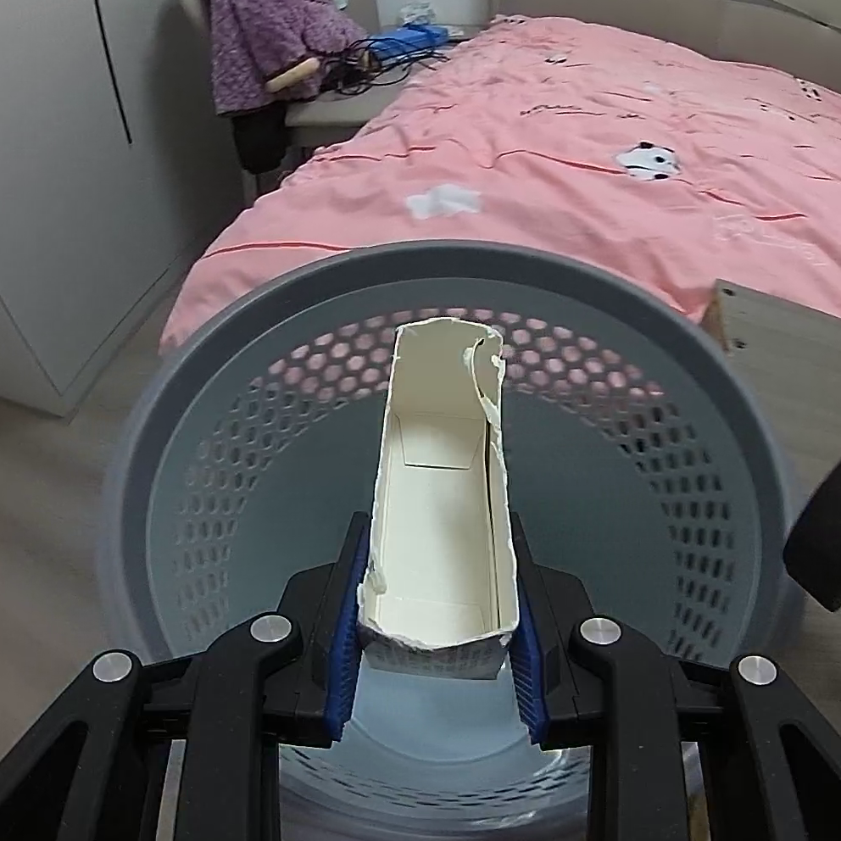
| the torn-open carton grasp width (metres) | 0.03 |
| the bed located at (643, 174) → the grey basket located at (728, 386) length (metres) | 0.45 |
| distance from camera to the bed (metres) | 0.54 |
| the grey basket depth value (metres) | 0.19 |
